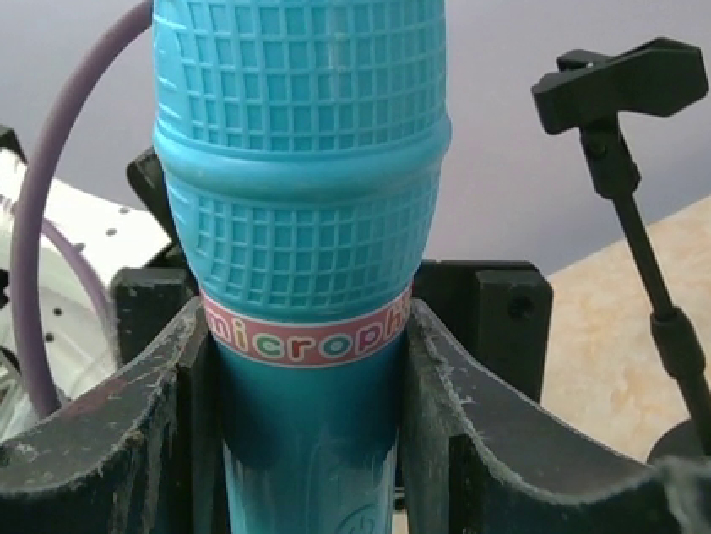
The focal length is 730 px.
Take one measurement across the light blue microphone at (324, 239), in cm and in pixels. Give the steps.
True size ≈ 3.7 cm
Edge pixels: (179, 239), (426, 239)
Apparent size = 426 - 179 = 247 px
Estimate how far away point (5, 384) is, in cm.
128.0
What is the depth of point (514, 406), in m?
0.091
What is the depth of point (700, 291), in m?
0.657
